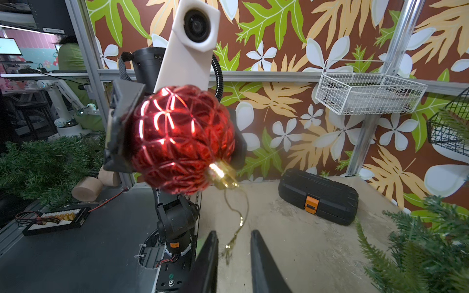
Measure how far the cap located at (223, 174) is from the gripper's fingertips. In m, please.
0.043 m.
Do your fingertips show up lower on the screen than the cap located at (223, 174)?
Yes.
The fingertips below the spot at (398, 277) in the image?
No.
